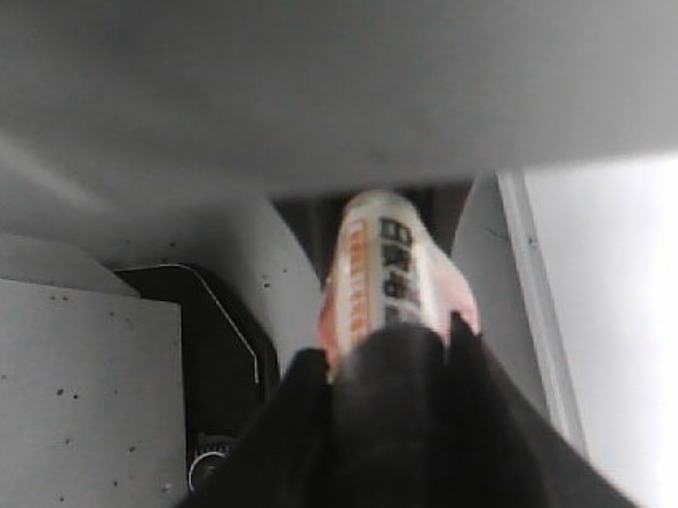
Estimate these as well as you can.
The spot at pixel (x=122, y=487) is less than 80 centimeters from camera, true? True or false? true
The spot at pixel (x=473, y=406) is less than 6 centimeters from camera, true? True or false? false
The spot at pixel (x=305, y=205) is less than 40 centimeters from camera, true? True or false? true
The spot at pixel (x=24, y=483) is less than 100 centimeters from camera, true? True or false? true
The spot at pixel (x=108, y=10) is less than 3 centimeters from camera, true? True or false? false
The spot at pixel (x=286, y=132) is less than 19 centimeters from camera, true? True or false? true
